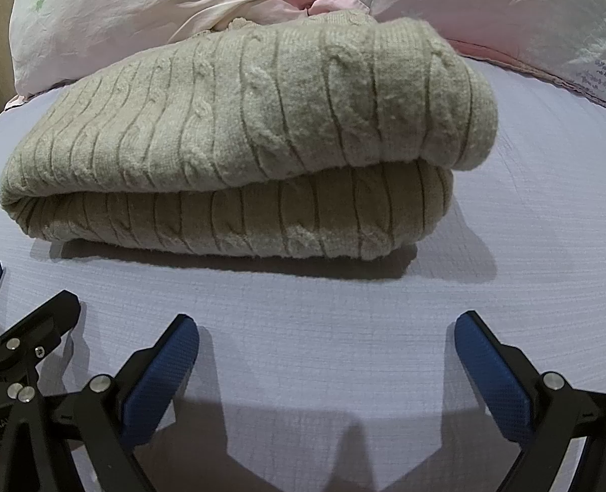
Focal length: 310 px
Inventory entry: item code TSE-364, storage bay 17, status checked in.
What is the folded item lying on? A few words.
A pale lavender-grey cloth
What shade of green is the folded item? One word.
Beige
Estimate the distance from the camera to the sheet at pixel column 580, row 256.
It's roughly 0.118 meters from the lens.
Report the depth value at pixel column 526, row 310.
0.108 meters from the camera.
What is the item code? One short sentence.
The item code is TSE-364.
What distance is there between the sheet at pixel column 580, row 256 and pixel column 74, row 285?
The distance is about 0.268 meters.
What's the camera's distance to pixel column 74, row 285?
It's roughly 0.127 meters from the lens.
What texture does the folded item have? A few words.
Cable knit with vertical ribs
